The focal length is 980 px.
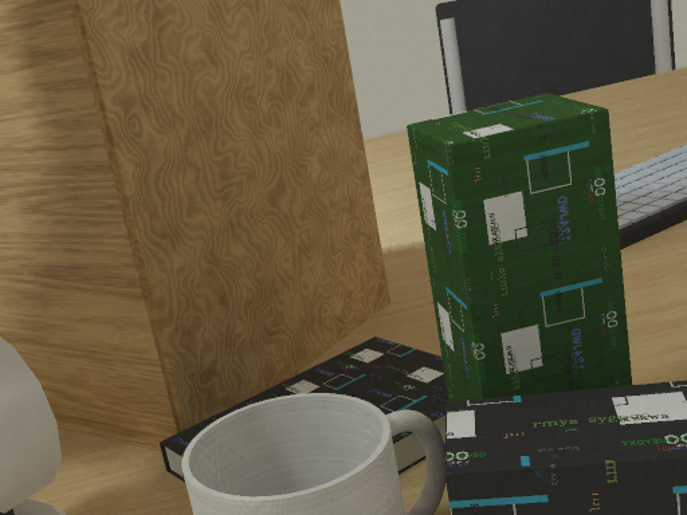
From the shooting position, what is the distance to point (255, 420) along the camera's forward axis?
46.1cm

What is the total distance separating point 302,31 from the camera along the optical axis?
0.701 m

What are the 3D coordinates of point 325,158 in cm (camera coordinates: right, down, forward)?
(-1.4, -7.3, 73.0)

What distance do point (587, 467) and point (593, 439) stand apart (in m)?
0.019

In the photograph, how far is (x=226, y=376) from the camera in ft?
2.109

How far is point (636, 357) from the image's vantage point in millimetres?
648

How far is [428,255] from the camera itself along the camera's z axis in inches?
20.20

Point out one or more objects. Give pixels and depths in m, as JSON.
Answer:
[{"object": "box", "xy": [615, 502], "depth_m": 0.405}]

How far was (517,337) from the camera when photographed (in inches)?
18.47

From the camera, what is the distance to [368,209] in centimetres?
78.1

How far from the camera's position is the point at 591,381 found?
484mm

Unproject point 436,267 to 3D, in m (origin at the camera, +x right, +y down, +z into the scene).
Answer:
(0.047, 0.005, 0.503)
